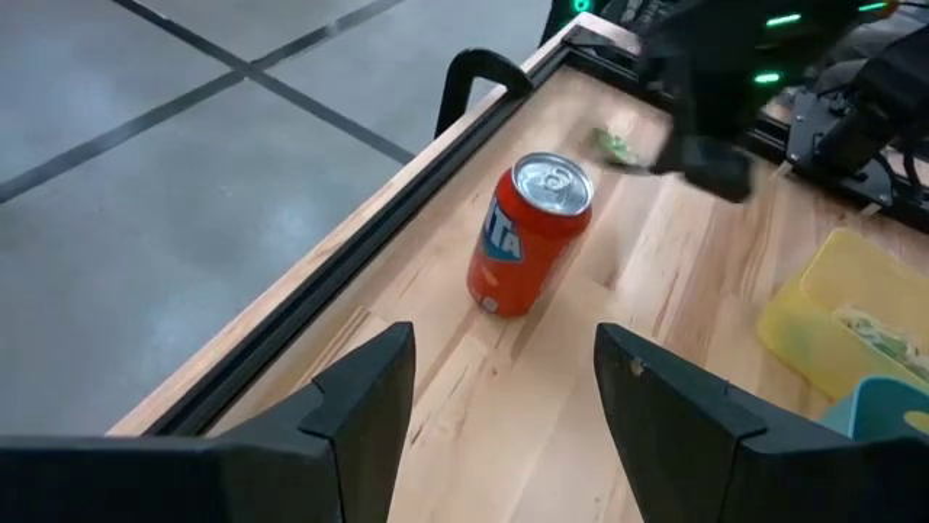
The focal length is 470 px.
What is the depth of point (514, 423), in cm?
32.6
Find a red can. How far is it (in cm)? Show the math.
Pixel: (537, 220)
Endpoints: (489, 207), (562, 258)
Span in the image = √((562 − 489)² + (258 − 207)²) = 89 px
Real span ≈ 6.0 cm
Depth = focal length × real span ÷ span in the image = 470 × 6.0 ÷ 89 = 31.7 cm
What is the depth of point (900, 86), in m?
0.480
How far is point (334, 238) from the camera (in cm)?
38.3
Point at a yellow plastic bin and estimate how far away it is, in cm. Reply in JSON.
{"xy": [852, 276], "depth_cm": 43.3}
